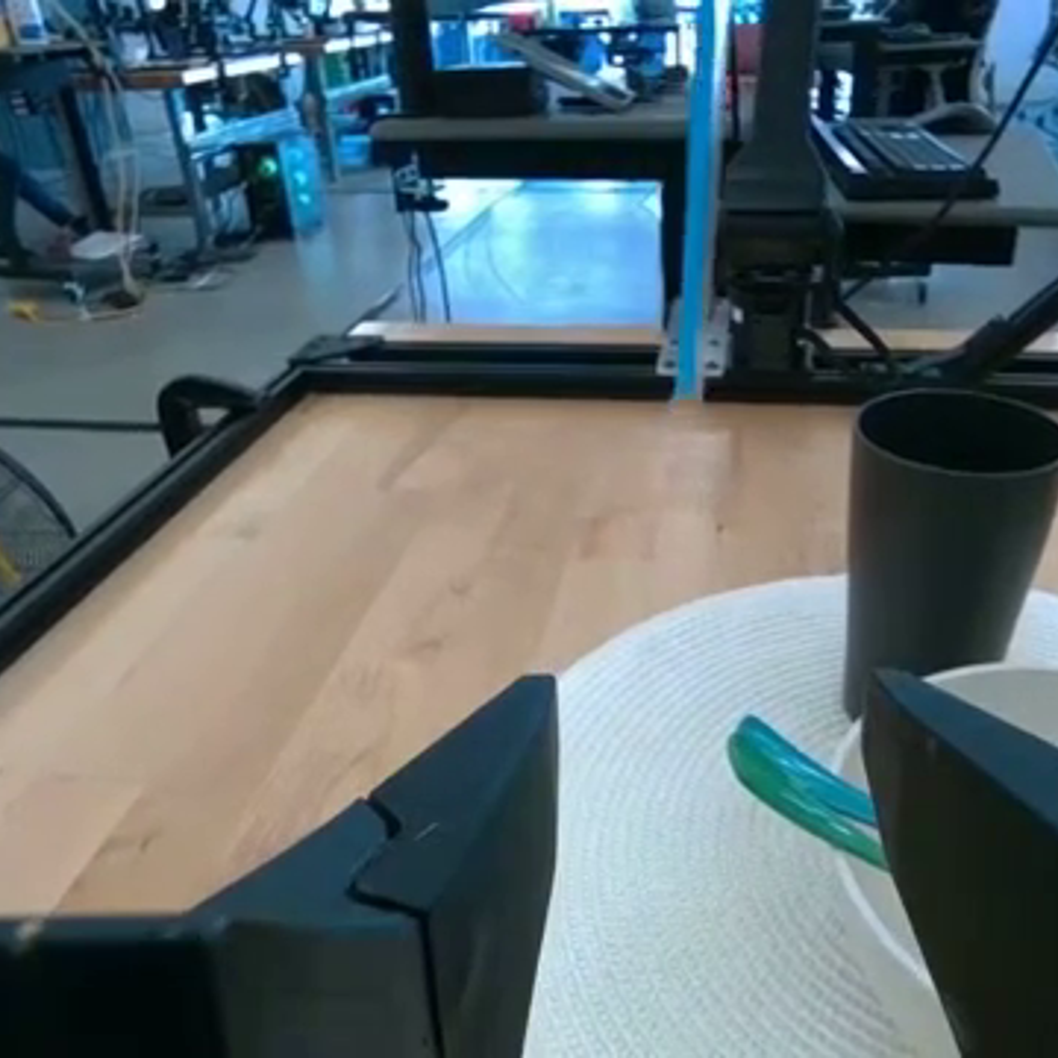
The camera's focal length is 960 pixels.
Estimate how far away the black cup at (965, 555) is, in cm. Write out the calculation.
True size ≈ 6.5 cm
Edge pixels: (851, 552), (1039, 557)
Size in the image = √((1039 − 851)² + (557 − 552)²) = 188 px
Distance from the camera = focal length × true size / size in the image = 960 × 6.5 / 188 = 33.2 cm
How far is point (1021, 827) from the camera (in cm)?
7.2
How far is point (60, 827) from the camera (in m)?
0.362
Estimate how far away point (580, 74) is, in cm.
112.2
